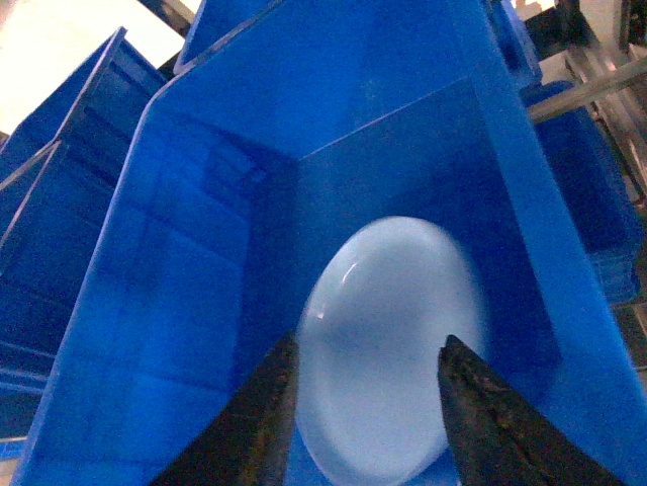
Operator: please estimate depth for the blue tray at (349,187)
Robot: I'd say 17.2in.
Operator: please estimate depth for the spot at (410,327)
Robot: I'd say 11.5in.
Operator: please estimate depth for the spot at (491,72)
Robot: I'd say 6.9in.
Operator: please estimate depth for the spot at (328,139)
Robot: I'd say 18.7in.
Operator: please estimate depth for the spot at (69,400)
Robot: I'd say 11.0in.
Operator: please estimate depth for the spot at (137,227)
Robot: I'd say 14.4in.
